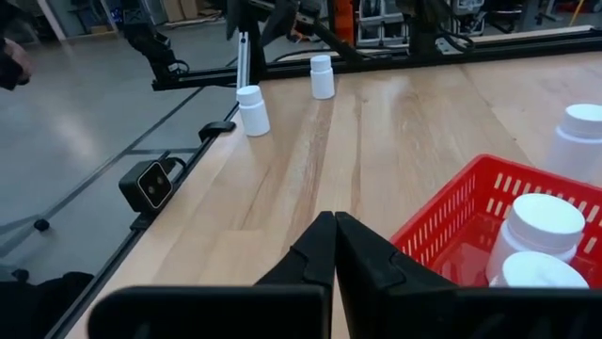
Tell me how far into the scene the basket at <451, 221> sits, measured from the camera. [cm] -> 25.4 cm
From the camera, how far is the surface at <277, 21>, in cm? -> 44.0 cm
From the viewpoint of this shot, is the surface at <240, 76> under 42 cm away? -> no
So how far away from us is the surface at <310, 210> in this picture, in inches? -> 12.8 in
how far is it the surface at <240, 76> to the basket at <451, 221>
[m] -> 0.519 m
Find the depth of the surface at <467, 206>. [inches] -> 10.6 in
